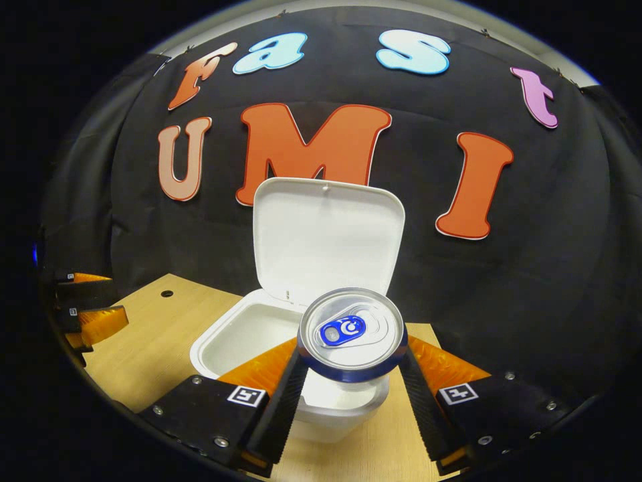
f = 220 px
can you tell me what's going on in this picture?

a gripper is holding a drink can over an open white box on a wooden table, with colourful letters on a black backdrop behind it.

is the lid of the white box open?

yes, it's open

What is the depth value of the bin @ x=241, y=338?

0.271 meters.

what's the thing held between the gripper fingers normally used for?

holding a drink

